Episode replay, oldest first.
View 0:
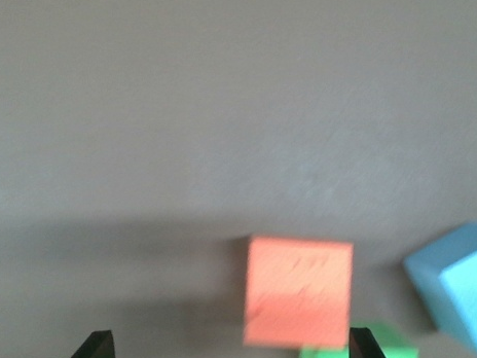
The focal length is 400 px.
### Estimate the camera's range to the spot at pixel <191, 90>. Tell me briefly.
Estimated at 29.6 cm.

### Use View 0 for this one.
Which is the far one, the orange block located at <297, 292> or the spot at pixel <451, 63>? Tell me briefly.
Looks like the spot at pixel <451, 63>.

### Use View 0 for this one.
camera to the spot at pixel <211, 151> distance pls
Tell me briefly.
29.3 cm.

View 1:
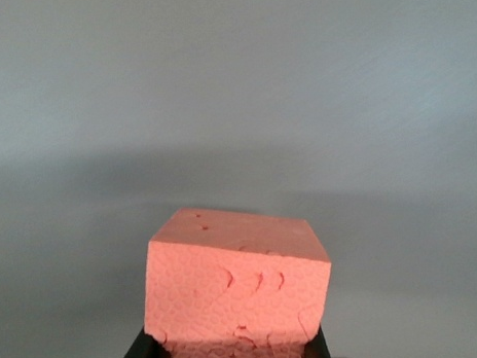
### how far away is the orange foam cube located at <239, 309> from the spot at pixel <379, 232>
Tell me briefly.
~15.0 cm

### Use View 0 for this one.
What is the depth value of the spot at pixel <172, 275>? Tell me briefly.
Roughly 28.8 cm.

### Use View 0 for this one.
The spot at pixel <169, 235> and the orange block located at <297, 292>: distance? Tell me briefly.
Around 10.7 cm.

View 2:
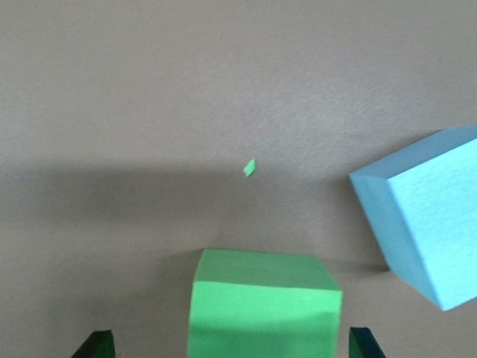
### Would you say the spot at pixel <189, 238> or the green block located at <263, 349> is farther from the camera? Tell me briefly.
It would be the spot at pixel <189, 238>.

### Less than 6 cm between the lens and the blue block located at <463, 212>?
No

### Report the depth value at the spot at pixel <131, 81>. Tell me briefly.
It's 20.9 cm away.

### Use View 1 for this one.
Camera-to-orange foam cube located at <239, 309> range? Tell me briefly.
Around 12.5 cm.

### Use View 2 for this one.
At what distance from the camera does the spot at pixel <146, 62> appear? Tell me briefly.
I'd say 20.9 cm.

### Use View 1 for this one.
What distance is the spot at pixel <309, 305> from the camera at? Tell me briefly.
It's 12.4 cm away.

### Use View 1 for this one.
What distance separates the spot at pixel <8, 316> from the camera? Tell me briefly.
It's about 27.8 cm away.

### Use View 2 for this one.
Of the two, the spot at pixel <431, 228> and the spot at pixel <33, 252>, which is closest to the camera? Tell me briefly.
the spot at pixel <431, 228>

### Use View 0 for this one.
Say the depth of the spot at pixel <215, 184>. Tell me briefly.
Looks like 29.1 cm.

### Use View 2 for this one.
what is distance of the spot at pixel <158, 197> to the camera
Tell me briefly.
Looks like 21.2 cm.

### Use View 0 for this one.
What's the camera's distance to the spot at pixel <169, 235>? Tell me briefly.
It's roughly 29.0 cm from the lens.

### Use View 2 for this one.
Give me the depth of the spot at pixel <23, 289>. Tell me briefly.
Estimated at 21.4 cm.

